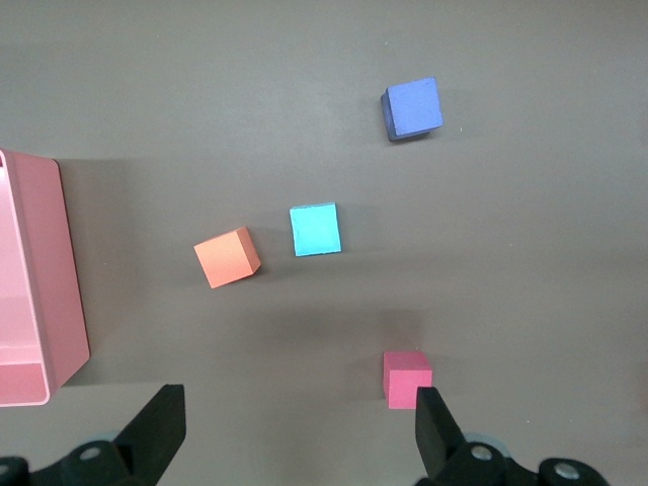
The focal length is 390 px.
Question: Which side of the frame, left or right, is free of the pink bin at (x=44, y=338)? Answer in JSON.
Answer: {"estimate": "right"}

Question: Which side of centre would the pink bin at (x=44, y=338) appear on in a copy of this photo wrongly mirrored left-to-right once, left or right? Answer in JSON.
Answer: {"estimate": "right"}

